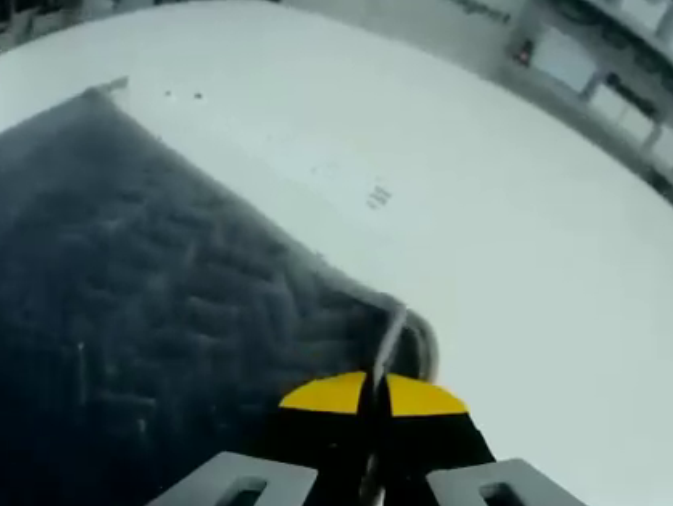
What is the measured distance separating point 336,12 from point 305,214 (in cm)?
269.2

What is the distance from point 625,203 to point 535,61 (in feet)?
5.511

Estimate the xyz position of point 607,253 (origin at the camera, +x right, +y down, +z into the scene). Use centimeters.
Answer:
(28.6, 0.7, 27.7)

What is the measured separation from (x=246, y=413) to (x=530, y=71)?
207.4 centimetres

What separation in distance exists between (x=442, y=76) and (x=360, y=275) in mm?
518

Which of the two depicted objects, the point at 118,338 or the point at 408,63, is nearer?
the point at 118,338

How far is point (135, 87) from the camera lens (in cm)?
28.4

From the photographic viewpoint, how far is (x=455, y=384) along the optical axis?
15.7 centimetres

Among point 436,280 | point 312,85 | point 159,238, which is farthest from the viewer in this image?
point 312,85

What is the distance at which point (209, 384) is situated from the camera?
114mm

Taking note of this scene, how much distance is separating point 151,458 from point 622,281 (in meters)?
0.383

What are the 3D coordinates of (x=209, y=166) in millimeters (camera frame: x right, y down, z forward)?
(-91, -60, 225)

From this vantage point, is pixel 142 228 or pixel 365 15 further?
pixel 365 15

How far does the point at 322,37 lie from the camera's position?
0.543 meters

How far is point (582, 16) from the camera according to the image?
1338 mm

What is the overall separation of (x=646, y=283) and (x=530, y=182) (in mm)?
186

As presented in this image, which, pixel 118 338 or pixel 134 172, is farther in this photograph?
pixel 134 172

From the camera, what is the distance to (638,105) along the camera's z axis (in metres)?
1.446

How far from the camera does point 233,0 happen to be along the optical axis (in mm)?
711

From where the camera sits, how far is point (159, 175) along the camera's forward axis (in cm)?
17.8

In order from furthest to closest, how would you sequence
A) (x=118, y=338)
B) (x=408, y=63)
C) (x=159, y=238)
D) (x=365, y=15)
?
(x=365, y=15) → (x=408, y=63) → (x=159, y=238) → (x=118, y=338)

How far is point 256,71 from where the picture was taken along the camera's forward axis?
36.2 centimetres

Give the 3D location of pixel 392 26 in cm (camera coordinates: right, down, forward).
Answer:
(38.9, -164.8, 206.3)
